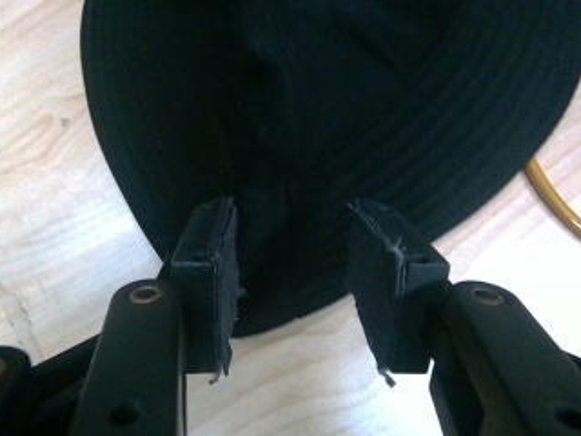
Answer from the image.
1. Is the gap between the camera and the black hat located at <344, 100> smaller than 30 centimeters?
yes
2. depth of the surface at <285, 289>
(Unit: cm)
about 16.6 centimeters
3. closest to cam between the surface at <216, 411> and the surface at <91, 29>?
the surface at <216, 411>
